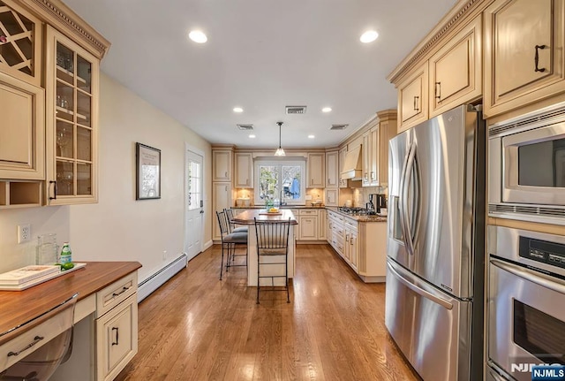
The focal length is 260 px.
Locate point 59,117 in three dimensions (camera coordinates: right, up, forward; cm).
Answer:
(-149, 49, 172)

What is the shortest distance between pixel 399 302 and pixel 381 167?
241cm

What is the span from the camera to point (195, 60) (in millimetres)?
2363

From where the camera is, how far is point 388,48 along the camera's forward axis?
7.11 ft

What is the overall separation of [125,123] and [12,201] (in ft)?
5.46

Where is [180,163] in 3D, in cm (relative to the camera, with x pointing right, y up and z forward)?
(-184, 49, 465)

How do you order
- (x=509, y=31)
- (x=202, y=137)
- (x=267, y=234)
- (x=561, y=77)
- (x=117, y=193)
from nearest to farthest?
1. (x=561, y=77)
2. (x=509, y=31)
3. (x=117, y=193)
4. (x=267, y=234)
5. (x=202, y=137)

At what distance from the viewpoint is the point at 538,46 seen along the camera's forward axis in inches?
46.3

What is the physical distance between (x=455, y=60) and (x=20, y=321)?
282 centimetres

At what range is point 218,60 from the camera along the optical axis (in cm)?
237

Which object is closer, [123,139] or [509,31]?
[509,31]

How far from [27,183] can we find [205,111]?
263 cm

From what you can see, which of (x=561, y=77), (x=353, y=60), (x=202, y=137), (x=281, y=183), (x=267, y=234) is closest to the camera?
(x=561, y=77)

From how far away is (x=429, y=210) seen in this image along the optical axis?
5.80 feet

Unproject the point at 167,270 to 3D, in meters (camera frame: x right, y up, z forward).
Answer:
(-1.79, -1.25, 4.01)

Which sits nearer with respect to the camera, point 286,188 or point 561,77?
point 561,77

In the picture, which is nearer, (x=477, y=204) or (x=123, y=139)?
(x=477, y=204)

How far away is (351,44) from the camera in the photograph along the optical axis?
2115 millimetres

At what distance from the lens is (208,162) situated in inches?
253

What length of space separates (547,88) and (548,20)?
0.98 ft

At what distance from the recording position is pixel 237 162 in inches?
277

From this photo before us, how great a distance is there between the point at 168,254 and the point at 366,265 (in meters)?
3.13

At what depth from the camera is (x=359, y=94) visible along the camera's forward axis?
3.21 metres
